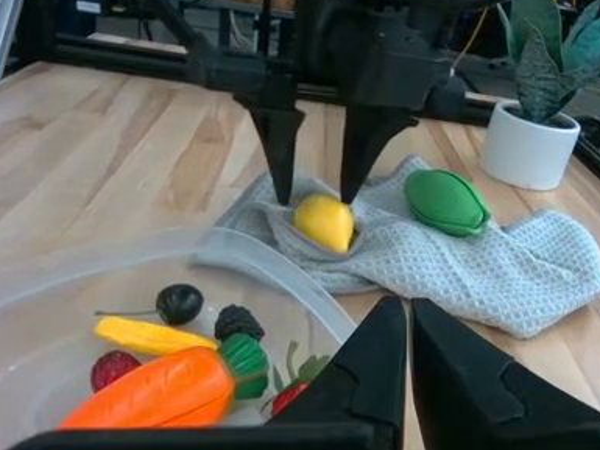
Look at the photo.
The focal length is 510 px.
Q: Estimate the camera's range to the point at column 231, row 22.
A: 67.0 in
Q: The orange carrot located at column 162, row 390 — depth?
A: 8.1 in
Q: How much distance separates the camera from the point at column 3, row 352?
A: 11.0 in
